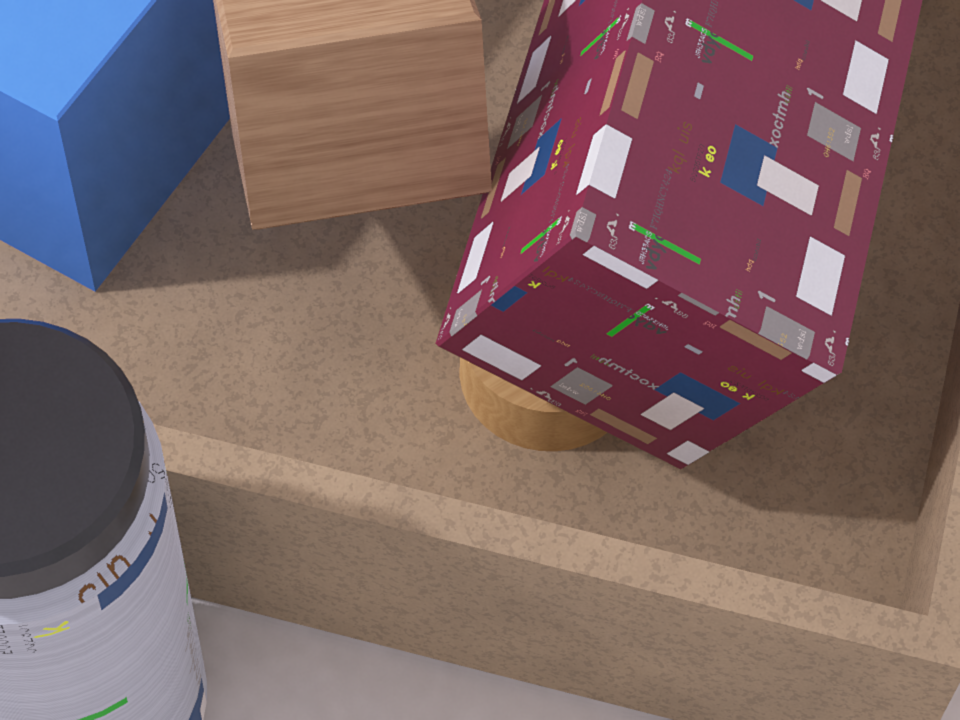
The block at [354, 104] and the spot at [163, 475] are 131 mm apart.
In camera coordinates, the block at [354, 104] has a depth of 616 mm.
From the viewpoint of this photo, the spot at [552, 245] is 575 mm away.
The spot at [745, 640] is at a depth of 584 mm.
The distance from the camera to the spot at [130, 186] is 678 mm.
